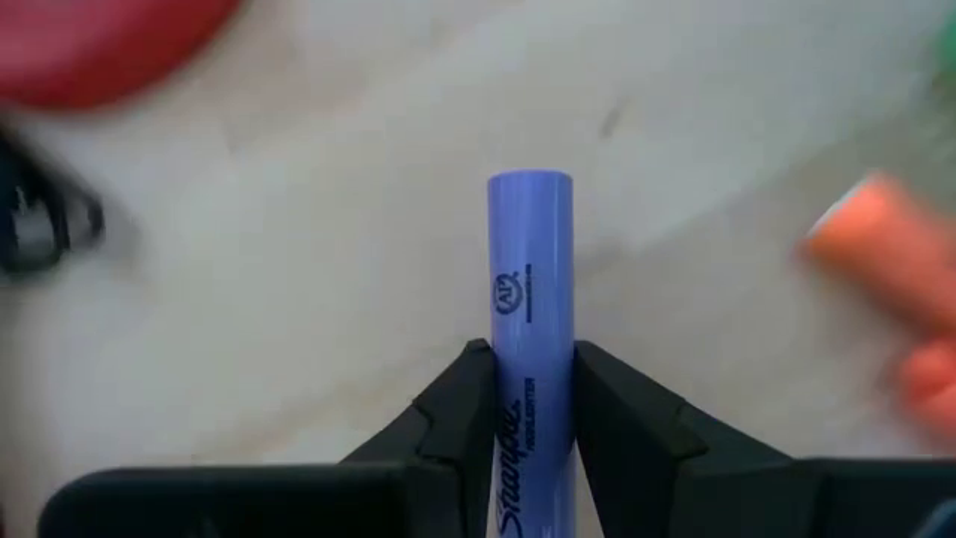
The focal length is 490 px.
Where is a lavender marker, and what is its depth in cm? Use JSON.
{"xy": [532, 238], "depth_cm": 9.3}
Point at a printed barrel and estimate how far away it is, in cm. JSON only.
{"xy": [522, 396], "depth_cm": 9.1}
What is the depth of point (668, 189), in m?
0.132
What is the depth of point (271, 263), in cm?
15.6
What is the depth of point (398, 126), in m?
0.155
